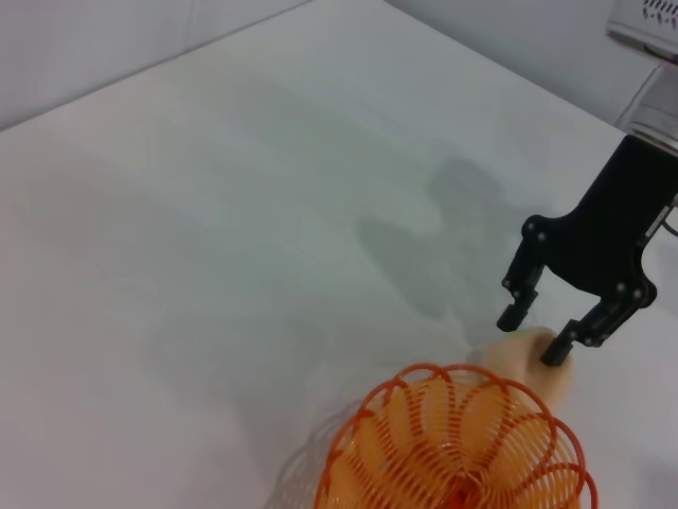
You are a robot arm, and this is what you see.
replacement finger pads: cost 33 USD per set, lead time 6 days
Between the surface at x=260, y=162 and the point @ x=518, y=355, what's closest to the camera?
point @ x=518, y=355

Checking: how far is the surface at x=336, y=338 from my camera right now? (in centimeters) Leave out the unit.
42.0

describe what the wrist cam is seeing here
A black two-fingered gripper is at a pale tan rounded object beside an orange woven basket with a red rim, on a plain whitish surface.

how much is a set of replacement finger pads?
33 USD

Would the surface at x=297, y=40 be more than 100 cm from the camera in this shot? (yes/no)
no

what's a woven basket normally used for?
holding or carrying items

Estimate depth: the surface at x=315, y=376. (in centimeters) Leave out the unit.
39.3

